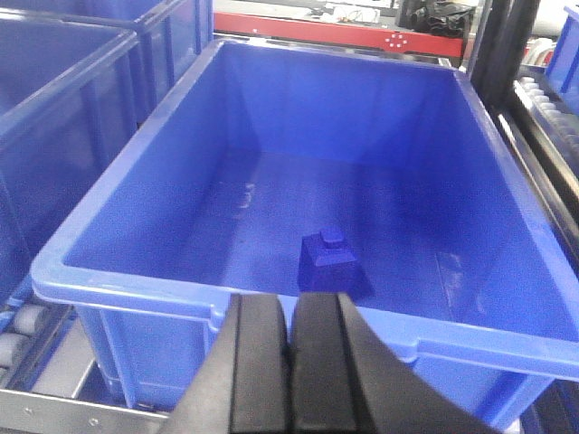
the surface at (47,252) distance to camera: 28.6 cm
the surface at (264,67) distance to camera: 64.0 cm
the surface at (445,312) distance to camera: 48.2 cm
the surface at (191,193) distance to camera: 54.2 cm
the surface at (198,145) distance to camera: 55.0 cm
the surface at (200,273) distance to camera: 49.9 cm
